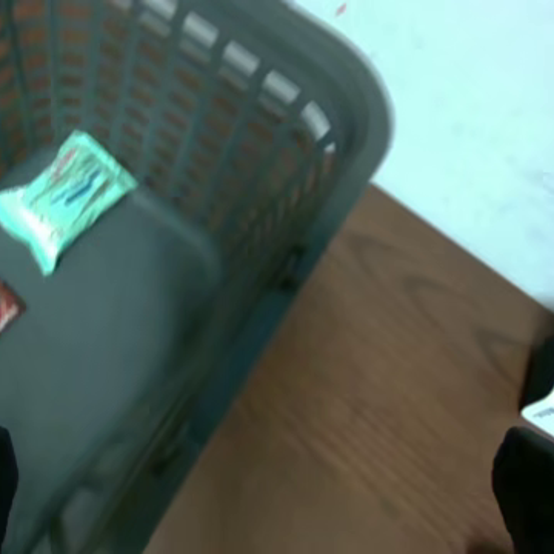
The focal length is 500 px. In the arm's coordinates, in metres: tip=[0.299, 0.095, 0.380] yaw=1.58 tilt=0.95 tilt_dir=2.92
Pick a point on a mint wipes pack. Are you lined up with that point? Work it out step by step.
Mint wipes pack: at (51, 208)
Going straight down, the gripper lands at: (158, 487)
Error right in the image ≈ -0.086 m
Error up in the image ≈ 0.233 m
Image right, in the arm's axes = (cos(yaw), sin(yaw)) = (cos(1.58), sin(1.58)) = (-0.009, 1.000)
Image up, in the arm's axes = (-sin(yaw), cos(yaw)) = (-1.000, -0.009)
Move = error right × image right + error up × image up = -0.086 × (-0.009, 1.000) + 0.233 × (-1.000, -0.009) = (-0.232, -0.088) m
Goal = tip + move = (0.299, 0.095) + (-0.232, -0.088) = (0.067, 0.007) m
Distance to move = √((-0.232)² + (-0.088)²) = 0.248 m
Lined up (within 0.02 m)? 0.248 ≥ 0.02, so no
